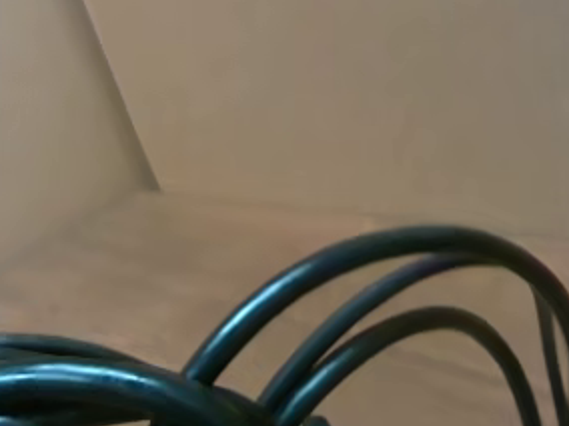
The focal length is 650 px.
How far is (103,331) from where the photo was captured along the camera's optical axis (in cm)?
65.9

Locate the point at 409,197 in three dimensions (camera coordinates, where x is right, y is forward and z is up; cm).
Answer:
(12.2, 63.5, 1.6)

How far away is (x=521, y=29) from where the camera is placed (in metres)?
0.467

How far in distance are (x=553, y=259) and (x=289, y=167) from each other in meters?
0.325

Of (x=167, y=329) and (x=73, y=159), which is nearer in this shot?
(x=167, y=329)

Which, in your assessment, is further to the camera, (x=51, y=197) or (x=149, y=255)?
(x=51, y=197)

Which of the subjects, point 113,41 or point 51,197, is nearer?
point 113,41

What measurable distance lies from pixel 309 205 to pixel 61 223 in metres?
0.412

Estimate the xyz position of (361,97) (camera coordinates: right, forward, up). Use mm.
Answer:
(73, 612, 109)

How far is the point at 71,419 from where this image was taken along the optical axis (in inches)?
3.22

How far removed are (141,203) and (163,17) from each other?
1.018ft

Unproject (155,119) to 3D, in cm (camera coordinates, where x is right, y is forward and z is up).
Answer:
(-17.9, 90.3, 13.1)

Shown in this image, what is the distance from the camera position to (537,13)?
452 millimetres

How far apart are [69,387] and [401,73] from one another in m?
0.520

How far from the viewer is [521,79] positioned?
0.489 metres

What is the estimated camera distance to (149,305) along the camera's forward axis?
0.676 metres

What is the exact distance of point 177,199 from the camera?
0.943 meters

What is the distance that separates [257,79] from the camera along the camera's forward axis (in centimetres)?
70.4

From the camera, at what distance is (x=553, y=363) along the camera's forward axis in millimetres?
400

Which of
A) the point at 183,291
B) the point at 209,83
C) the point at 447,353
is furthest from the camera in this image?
the point at 209,83

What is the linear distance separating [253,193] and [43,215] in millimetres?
332

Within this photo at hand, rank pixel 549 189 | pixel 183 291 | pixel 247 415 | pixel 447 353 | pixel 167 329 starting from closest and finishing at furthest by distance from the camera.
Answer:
pixel 247 415 < pixel 447 353 < pixel 549 189 < pixel 167 329 < pixel 183 291

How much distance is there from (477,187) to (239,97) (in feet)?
0.991
